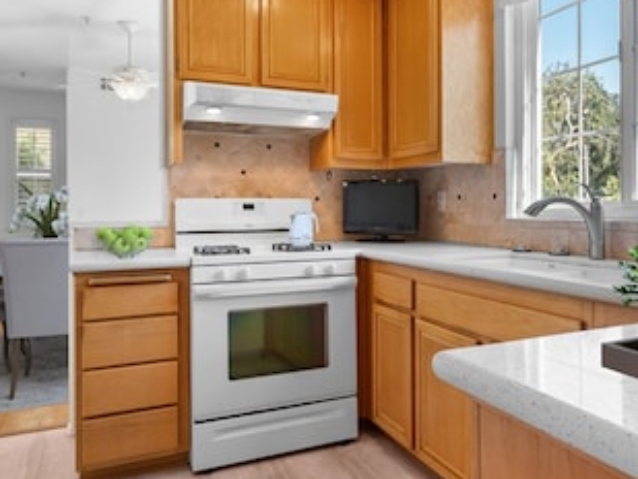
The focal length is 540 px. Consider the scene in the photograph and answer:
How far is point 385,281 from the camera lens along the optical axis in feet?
8.29

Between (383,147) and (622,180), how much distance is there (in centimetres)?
133

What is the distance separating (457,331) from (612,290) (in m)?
0.73

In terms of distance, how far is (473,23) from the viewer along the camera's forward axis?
2.64m

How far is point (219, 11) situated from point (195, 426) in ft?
6.41

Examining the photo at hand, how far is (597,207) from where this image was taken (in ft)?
6.69

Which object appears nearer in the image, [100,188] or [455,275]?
[455,275]

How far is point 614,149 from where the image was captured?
216 cm

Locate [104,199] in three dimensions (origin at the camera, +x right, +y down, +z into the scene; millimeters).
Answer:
(-1215, -242, 3136)

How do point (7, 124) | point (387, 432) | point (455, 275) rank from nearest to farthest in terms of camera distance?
1. point (455, 275)
2. point (387, 432)
3. point (7, 124)

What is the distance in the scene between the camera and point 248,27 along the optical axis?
2.72 metres

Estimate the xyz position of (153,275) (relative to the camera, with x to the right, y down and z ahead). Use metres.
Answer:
(-0.70, 0.15, 2.39)

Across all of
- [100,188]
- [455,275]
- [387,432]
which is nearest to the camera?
[455,275]

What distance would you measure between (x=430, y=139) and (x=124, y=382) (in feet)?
5.86

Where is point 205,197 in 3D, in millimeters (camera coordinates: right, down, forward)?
(-623, -246, 3034)

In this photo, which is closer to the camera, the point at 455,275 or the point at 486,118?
the point at 455,275

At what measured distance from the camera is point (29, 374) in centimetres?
376

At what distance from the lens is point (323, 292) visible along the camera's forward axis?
2.56 meters

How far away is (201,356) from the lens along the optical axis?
2383 mm

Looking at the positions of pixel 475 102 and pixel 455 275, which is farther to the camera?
pixel 475 102

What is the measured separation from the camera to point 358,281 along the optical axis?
2.71 m

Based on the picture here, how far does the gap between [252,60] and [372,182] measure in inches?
38.0

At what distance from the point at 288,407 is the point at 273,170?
4.37 feet
